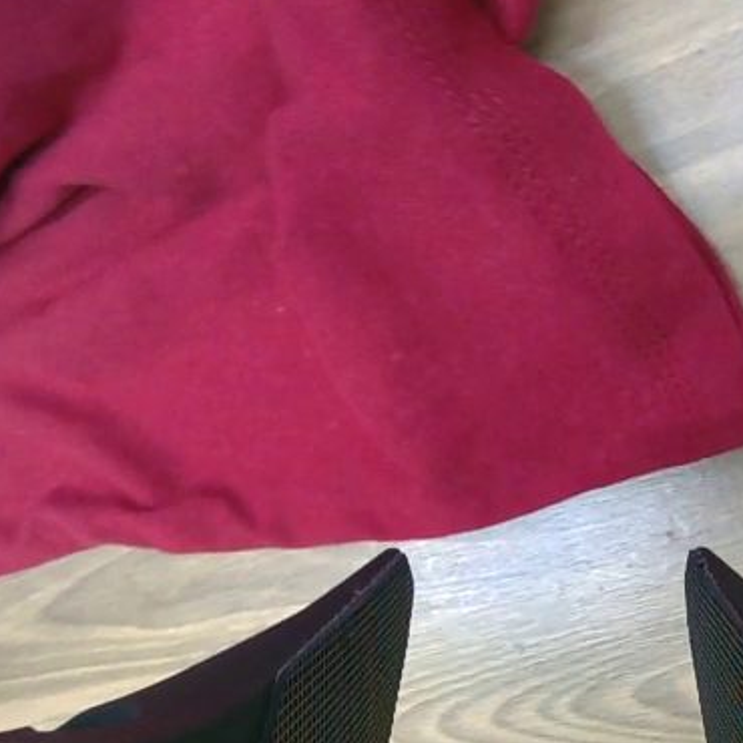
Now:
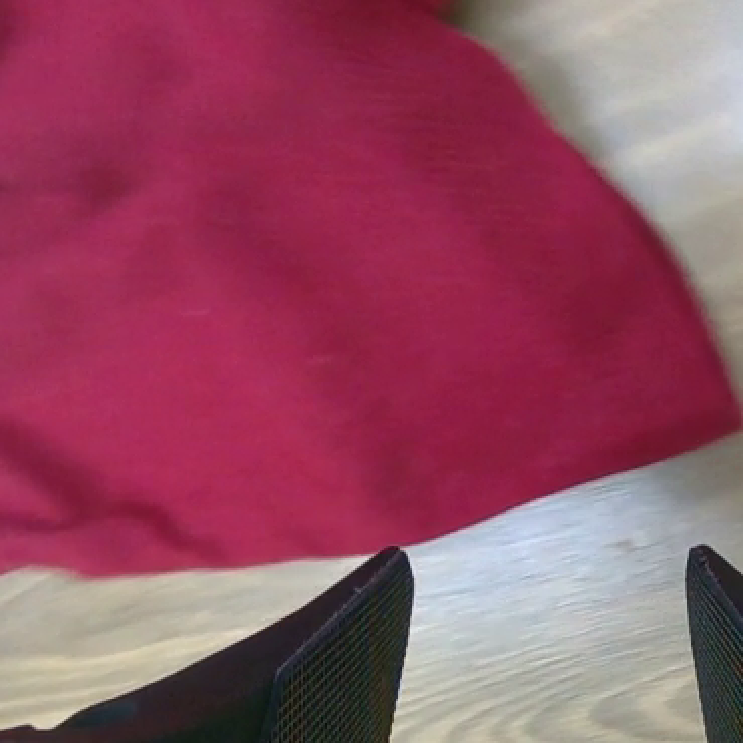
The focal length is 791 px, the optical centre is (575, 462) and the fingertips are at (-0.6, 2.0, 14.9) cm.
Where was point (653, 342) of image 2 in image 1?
[704, 346]
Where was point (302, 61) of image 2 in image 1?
[401, 86]
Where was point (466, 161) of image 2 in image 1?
[542, 178]
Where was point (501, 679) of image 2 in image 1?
[549, 658]
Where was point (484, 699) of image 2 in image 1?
[533, 677]
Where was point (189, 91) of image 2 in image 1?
[292, 108]
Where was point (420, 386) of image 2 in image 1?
[487, 383]
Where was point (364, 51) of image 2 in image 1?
[458, 78]
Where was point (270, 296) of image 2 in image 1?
[354, 296]
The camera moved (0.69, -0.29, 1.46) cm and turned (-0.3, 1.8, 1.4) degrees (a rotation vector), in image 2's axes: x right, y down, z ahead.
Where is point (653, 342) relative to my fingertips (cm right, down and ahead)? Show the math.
Same point in image 1: (704, 346)
Lens distortion: small
Corrected for the turn = (704, 346) rotated by (0.3, -1.8, -1.4) degrees = (676, 340)
Parallax in x = 676 - 653 = 23 px
Pixels from centre = 676 - 575 = 101 px
Depth = (focal length * move right - pixels from centre * move ahead) / parallax = (791 * 0.69 - 101 * 1.46) / 23 = (545.79 - 147.46) / 23 = 398.33 / 23 = 17.3 cm
Right of the camera = (x - centre x) * depth / focal length = (653 - 575) * 17.3 / 791 = 1.7 cm
Down from the camera = (y - centre y) * depth / focal length = (342 - 462) * 17.3 / 791 = -2.6 cm
From the fingertips = (right, down, depth) - fingertips = (1.7, -2.6, 17.3) - (-0.6, 2.0, 14.9) = (2.3, -4.6, 2.4) cm
Between the fingers? no
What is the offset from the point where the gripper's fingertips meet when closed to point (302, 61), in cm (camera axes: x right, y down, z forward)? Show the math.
Same point in image 1: (401, 86)
Lens distortion: small
Corrected for the turn = (401, 86) rotated by (0.3, -1.8, -1.4) degrees = (365, 83)
Parallax in x = 365 - 302 = 63 px
Pixels from centre = 365 - 575 = -210 px
Depth = (focal length * move right - pixels from centre * move ahead) / parallax = (791 * 0.69 - (-210) * 1.46) / 63 = (545.79 - (-306.6)) / 63 = 852.39 / 63 = 13.5 cm
Right of the camera = (x - centre x) * depth / focal length = (302 - 575) * 13.5 / 791 = -4.7 cm
Down from the camera = (y - centre y) * depth / focal length = (61 - 462) * 13.5 / 791 = -6.8 cm
From the fingertips = (right, down, depth) - fingertips = (-4.7, -6.8, 13.5) - (-0.6, 2.0, 14.9) = (-4.1, -8.8, -1.4) cm
Between the fingers? no
